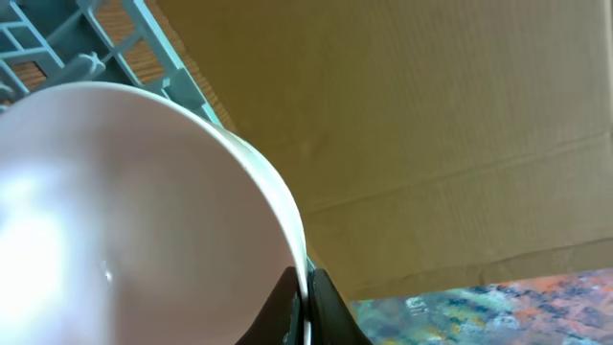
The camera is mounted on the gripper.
Q: Please report the distance between the lens and the pink bowl at (125, 211). A rough figure will do. Reply in plain English.
A: The pink bowl at (125, 211) has a depth from the camera of 130 millimetres.
Q: What distance is there between the pink bowl at (125, 211) and the spot at (363, 143)? A rough figure will do. Reply in plain English.
A: The vector from the pink bowl at (125, 211) to the spot at (363, 143) has a length of 327 millimetres.
Q: Compute the norm of the vector from the spot at (133, 122) to the spot at (86, 21). A rough figure will do. Reply in plain English.
A: The 3D distance between the spot at (133, 122) and the spot at (86, 21) comes to 166 millimetres.
